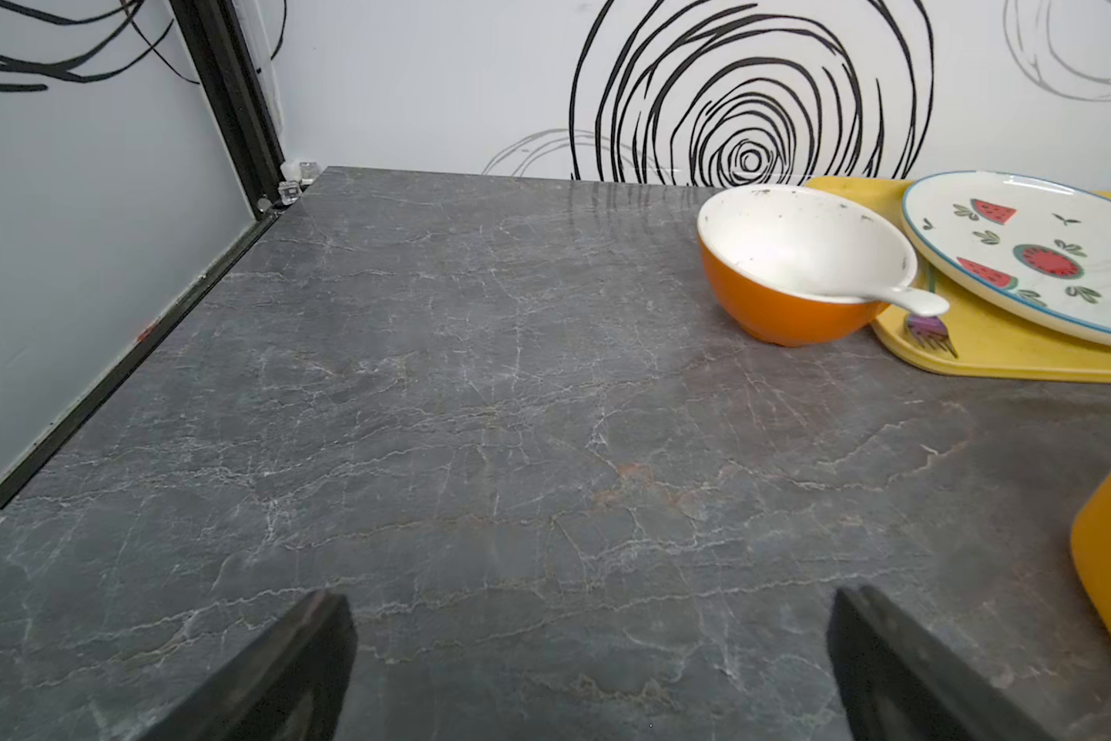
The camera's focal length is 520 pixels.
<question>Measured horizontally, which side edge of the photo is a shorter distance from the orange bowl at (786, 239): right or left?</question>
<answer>right</answer>
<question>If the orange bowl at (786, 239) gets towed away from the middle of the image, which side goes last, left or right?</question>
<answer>left</answer>
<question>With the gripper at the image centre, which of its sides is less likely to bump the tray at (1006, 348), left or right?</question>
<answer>left</answer>
